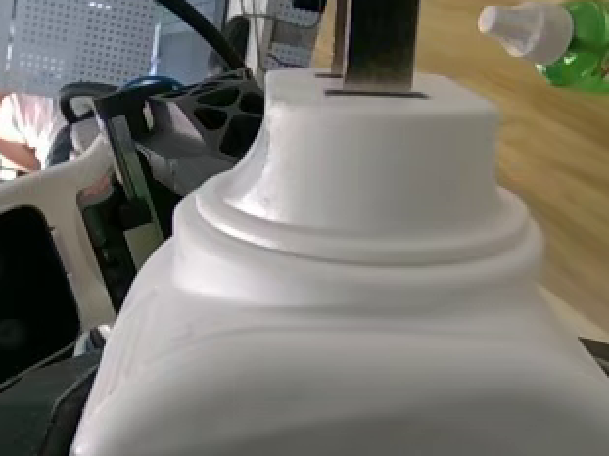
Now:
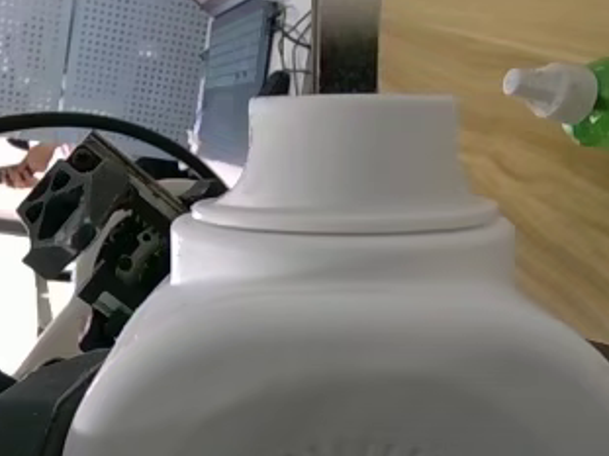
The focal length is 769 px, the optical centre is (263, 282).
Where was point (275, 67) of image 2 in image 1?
[234, 11]
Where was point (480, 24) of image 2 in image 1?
out of view
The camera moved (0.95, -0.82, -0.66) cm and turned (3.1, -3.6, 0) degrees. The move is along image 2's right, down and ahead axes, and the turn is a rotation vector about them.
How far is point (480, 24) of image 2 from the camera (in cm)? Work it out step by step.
Match in image 1: out of view, so can't triangulate
Depth by eye ≈ 52.0 cm
